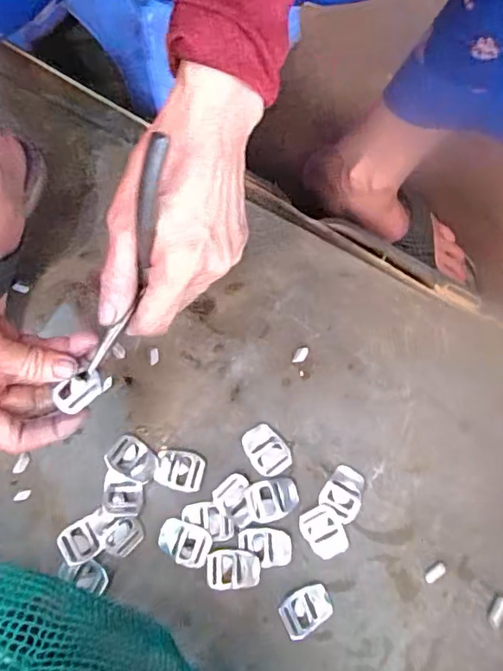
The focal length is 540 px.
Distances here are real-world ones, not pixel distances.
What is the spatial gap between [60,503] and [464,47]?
44.5cm

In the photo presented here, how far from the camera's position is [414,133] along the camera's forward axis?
0.475 meters

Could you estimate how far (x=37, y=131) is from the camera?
489 mm

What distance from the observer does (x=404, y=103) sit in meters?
0.442

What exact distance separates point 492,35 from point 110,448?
39.6 cm

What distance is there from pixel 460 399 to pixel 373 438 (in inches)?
3.08

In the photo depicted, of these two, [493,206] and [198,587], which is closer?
[198,587]

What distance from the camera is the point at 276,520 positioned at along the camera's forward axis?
0.409m

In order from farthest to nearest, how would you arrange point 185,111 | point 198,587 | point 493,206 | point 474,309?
point 493,206
point 474,309
point 198,587
point 185,111

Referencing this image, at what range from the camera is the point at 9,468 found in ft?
1.382

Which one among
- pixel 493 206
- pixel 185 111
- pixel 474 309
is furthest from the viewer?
pixel 493 206

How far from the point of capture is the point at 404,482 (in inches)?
16.62

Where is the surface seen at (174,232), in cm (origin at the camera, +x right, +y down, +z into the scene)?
(-3.8, -5.1, 26.9)

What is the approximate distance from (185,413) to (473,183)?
44.3cm

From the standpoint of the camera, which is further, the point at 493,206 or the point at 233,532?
the point at 493,206

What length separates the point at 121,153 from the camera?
48.7 centimetres

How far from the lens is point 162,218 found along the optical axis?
0.267m

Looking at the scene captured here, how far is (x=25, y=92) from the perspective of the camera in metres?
0.494

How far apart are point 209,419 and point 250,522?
0.083 metres

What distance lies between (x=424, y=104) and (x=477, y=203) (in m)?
0.239

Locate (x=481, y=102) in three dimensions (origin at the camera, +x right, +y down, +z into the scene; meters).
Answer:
(0.172, -0.174, 0.405)

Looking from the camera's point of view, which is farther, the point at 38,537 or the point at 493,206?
the point at 493,206

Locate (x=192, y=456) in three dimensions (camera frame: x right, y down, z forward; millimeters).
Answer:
(-46, 94, 419)
